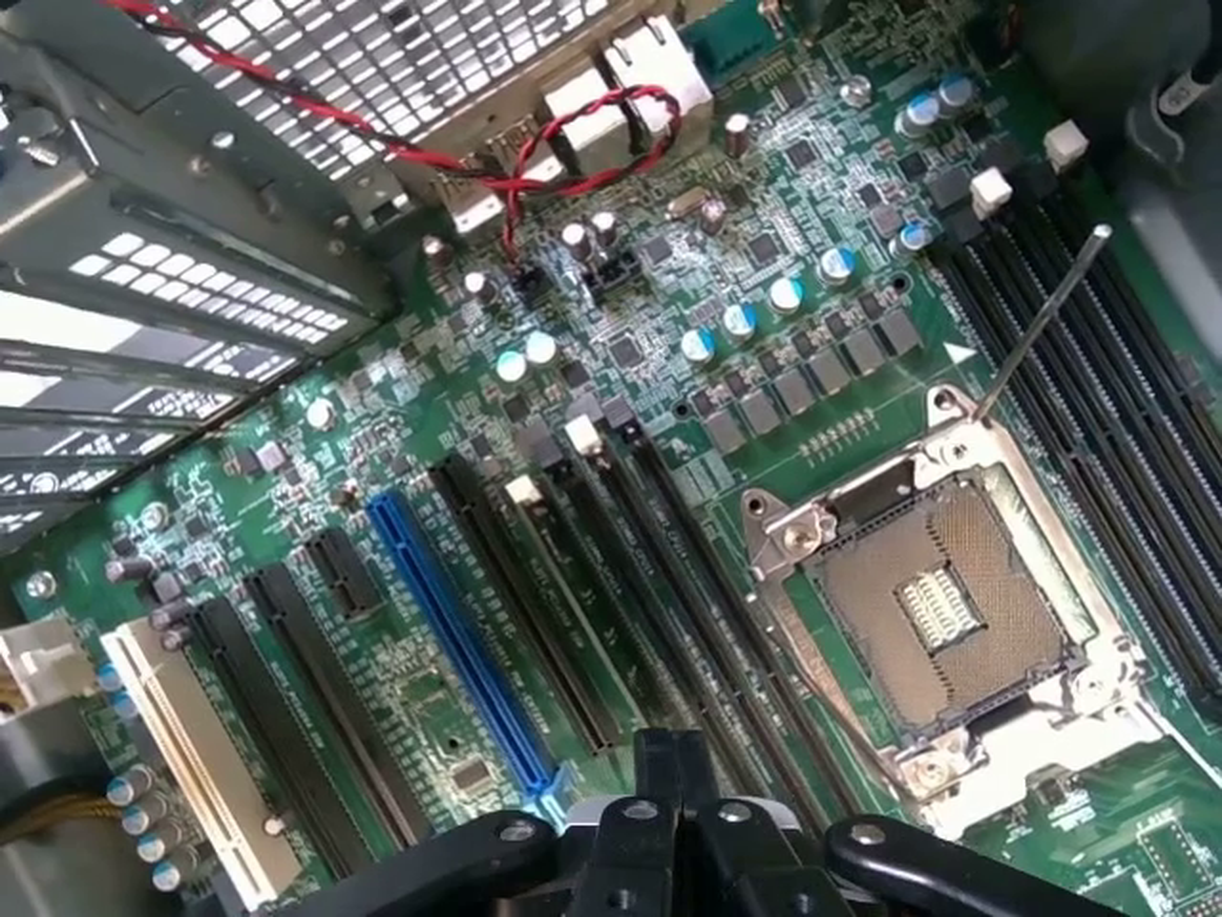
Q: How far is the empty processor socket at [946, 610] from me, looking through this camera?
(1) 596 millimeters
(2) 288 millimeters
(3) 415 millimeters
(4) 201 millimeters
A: 4
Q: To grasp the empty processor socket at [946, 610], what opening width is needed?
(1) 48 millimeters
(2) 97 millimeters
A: 1
